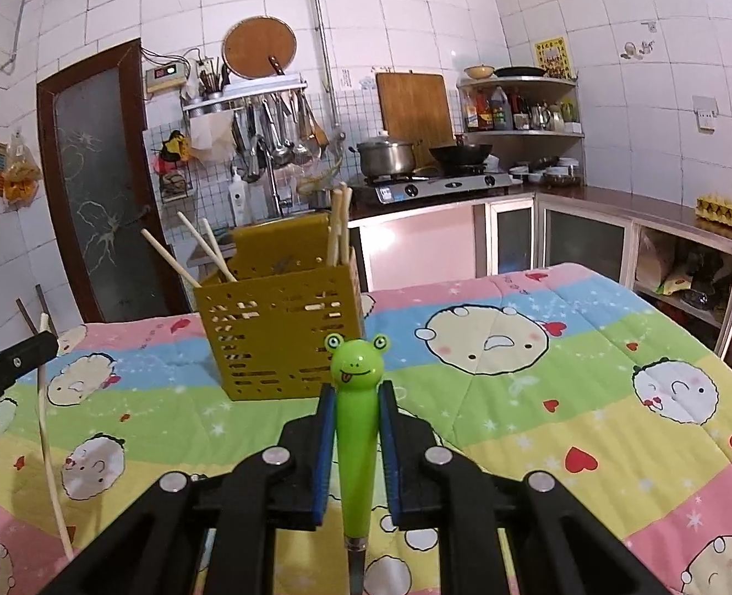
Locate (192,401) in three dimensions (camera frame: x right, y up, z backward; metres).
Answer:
(-0.190, -0.114, -0.326)

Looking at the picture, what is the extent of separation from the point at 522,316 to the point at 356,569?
0.350 meters

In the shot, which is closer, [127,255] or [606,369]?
[606,369]

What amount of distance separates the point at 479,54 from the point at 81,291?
2.752 m

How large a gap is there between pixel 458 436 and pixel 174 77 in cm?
174.7

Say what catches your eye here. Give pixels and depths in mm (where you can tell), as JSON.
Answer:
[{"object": "chopstick", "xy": [48, 465]}, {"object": "green frog handle", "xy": [356, 437], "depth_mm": 108}, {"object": "corner shelf", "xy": [524, 107], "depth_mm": 1620}]

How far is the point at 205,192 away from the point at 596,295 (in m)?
1.589

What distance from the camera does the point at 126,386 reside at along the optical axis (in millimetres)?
356

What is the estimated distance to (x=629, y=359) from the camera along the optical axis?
26.4cm

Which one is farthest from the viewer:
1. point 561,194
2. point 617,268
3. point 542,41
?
point 542,41

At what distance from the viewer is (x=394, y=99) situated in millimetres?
1604

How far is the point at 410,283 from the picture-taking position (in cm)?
141.7

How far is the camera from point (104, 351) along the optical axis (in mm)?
444

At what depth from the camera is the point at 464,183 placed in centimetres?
136.9

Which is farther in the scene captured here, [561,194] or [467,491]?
[561,194]

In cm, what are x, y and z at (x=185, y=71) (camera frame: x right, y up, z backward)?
(-83.6, 107.0, -116.2)

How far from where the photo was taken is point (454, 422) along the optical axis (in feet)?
0.861

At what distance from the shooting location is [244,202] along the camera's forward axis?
1.476 meters
